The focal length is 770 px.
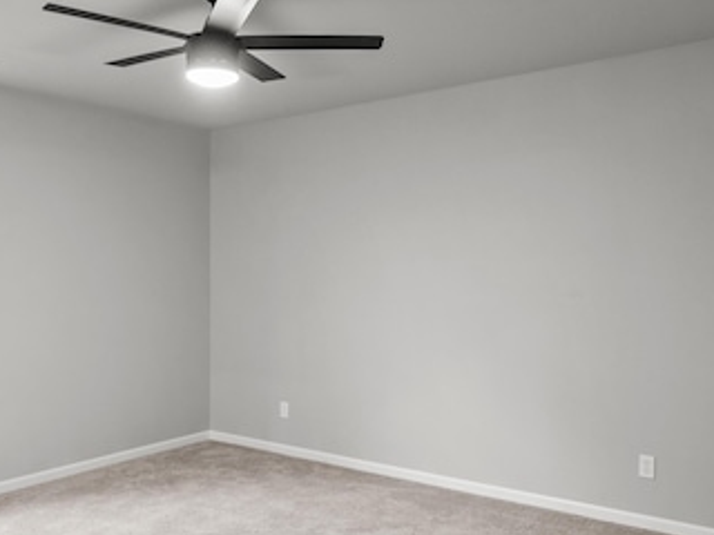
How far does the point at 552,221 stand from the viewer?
15.2 feet

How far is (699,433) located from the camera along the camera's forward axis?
4.16 m

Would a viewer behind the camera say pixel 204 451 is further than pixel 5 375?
Yes

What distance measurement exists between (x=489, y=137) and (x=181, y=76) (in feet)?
6.21

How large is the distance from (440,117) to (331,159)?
0.88m

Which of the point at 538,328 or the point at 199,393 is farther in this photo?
the point at 199,393

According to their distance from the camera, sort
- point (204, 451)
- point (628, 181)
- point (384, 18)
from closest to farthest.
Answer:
point (384, 18), point (628, 181), point (204, 451)

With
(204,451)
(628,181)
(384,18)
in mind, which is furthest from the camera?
(204,451)

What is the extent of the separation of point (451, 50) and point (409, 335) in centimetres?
189

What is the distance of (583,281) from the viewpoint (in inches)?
178

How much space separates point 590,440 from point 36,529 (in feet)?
10.0

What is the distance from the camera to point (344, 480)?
5.05 metres

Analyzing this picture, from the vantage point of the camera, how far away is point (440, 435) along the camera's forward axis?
198 inches

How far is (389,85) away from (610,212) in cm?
150

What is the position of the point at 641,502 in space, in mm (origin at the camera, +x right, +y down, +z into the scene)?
(1482, 1249, 4313)

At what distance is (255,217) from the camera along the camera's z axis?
5891 mm

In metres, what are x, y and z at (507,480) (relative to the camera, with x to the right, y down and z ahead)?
(0.88, 1.27, 4.75)

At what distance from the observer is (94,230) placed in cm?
517

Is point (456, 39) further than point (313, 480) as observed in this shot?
No

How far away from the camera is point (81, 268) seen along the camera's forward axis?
5072 mm

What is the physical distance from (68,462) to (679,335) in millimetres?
3777

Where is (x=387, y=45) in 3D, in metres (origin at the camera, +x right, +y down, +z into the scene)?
(0.14, -1.13, 4.00)

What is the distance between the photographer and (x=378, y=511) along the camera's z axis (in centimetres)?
440
